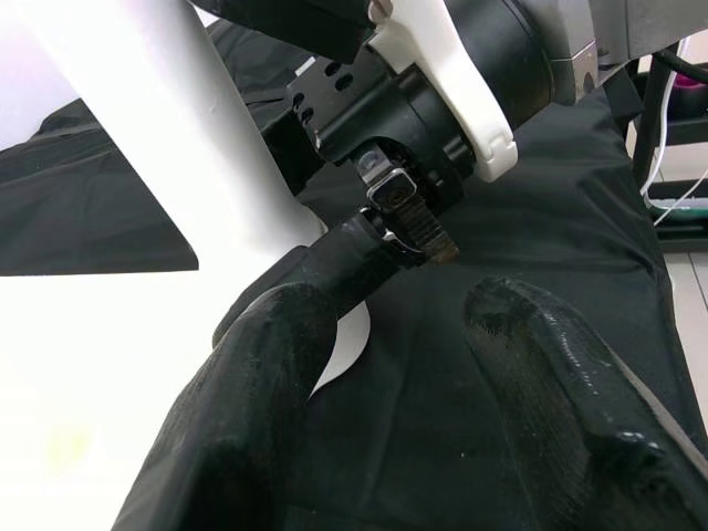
Pixel x=135, y=22 — depth?
(A) 56 millimetres (B) 113 millimetres
-> (B)
What's the distance between pixel x=135, y=22 and pixel x=511, y=267?
(A) 41 millimetres (B) 83 millimetres (C) 170 millimetres (D) 20 millimetres
-> (C)
What's the range from the camera to pixel x=580, y=279?
(A) 406 millimetres (B) 197 millimetres (C) 834 millimetres (D) 1715 millimetres
-> (B)
camera to pixel x=652, y=41 distance pls
(A) 117 millimetres (B) 63 millimetres
-> (A)
how far is it pixel x=652, y=41 to pixel x=405, y=375
(A) 85 millimetres (B) 217 millimetres (C) 136 millimetres
-> (C)
If you measured straight from pixel x=441, y=25 to pixel x=211, y=114 with a ruler, what would you get?
(A) 68 millimetres (B) 116 millimetres
-> (A)
Give the depth of pixel x=211, y=114 relative to the camera.
(A) 62 millimetres (B) 265 millimetres (C) 129 millimetres
-> (C)
Is pixel x=441, y=25 farther from the camera than pixel x=405, y=375?
(A) No (B) Yes
-> (A)
